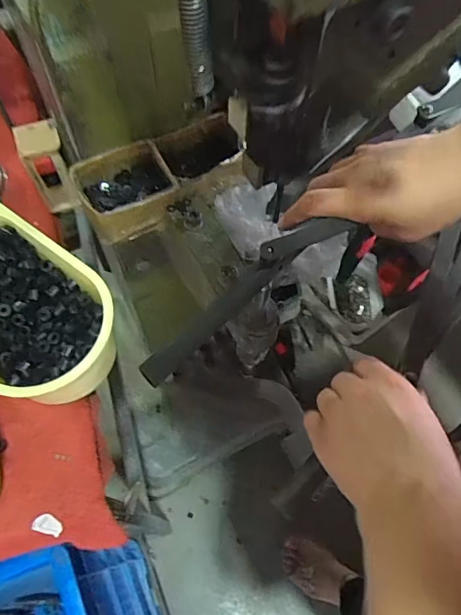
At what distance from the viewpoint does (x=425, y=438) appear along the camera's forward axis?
0.949 ft

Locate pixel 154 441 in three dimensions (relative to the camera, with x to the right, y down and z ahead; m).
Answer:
(-0.213, 0.373, 1.279)

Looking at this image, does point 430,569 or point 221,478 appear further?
point 221,478

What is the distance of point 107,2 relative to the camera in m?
0.415

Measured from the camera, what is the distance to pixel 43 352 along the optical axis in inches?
19.34

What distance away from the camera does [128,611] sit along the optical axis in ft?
2.884

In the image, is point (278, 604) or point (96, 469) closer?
point (96, 469)

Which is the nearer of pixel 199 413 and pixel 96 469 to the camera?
pixel 96 469

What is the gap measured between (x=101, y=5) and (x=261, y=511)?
50.55 inches

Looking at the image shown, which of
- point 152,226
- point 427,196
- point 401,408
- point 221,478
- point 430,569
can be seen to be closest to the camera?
point 430,569

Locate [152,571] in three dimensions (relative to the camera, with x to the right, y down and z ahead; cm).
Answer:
(-19.7, 66.9, 116.1)

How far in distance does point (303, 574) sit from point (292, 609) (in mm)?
135

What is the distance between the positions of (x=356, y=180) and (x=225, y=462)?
1.136 meters

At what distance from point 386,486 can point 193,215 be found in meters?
0.355

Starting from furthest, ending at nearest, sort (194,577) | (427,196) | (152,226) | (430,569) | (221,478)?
1. (221,478)
2. (194,577)
3. (152,226)
4. (427,196)
5. (430,569)

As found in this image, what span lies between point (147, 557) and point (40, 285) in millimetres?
967

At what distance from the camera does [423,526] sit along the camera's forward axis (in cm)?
24.9

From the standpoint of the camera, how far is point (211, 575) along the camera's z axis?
1.226m

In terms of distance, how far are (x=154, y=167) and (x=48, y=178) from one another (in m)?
0.141

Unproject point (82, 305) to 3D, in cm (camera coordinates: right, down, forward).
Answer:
(-15.8, -0.2, 48.9)

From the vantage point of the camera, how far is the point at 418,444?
0.929 feet

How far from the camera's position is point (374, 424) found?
30.3 centimetres

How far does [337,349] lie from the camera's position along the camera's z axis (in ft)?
5.201
